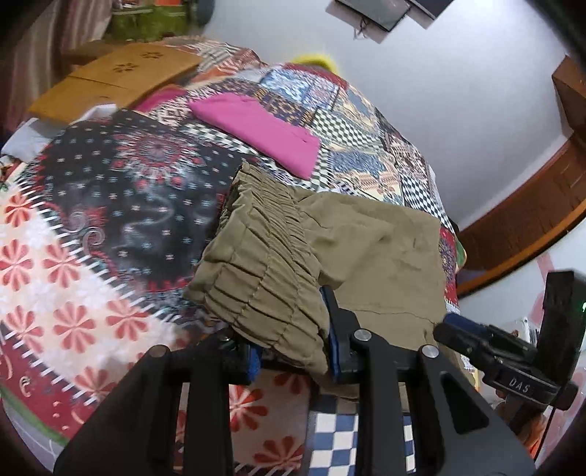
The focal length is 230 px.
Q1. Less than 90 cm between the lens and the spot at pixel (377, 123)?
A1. yes

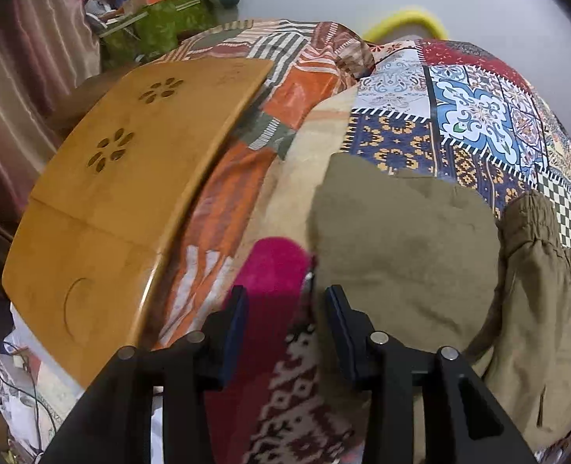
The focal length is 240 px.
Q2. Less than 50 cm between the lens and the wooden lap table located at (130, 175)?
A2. yes

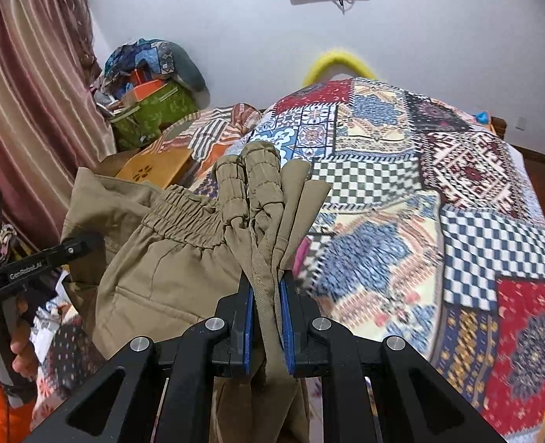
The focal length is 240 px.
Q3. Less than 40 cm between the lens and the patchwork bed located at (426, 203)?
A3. yes

